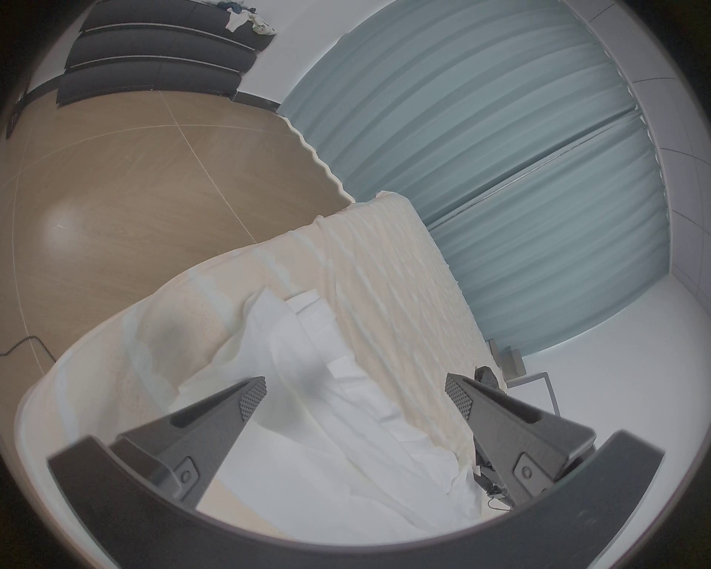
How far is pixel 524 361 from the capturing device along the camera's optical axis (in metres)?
1.521

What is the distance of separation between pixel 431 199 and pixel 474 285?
0.797 m

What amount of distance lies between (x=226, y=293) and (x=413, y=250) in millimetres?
612

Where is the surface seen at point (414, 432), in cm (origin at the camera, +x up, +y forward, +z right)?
(-19.5, 20.7, 7.9)

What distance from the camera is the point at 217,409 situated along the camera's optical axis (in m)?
0.052

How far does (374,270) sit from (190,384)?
0.332m

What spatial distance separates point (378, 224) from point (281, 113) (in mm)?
1756

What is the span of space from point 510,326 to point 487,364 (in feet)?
2.924

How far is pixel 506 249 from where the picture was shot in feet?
4.006

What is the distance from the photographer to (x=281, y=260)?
8.74 inches

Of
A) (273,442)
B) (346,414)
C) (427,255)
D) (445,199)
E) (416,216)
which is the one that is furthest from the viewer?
(445,199)

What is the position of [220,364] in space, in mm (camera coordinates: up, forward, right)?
(-60, 118, -100)

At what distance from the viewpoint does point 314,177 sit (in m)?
1.275

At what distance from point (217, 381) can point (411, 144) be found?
5.216 ft

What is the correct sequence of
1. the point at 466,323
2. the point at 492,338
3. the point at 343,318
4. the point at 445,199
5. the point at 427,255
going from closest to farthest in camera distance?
the point at 343,318 → the point at 427,255 → the point at 466,323 → the point at 445,199 → the point at 492,338

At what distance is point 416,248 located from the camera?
700mm

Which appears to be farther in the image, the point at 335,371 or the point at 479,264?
the point at 479,264

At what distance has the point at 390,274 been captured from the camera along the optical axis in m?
0.425

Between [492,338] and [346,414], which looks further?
[492,338]

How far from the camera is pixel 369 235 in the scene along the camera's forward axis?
1.410 ft

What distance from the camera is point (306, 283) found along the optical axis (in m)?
0.229

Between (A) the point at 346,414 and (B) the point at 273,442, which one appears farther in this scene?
(A) the point at 346,414

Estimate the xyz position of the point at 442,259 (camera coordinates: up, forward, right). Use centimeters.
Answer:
(15.5, 111.6, 54.2)
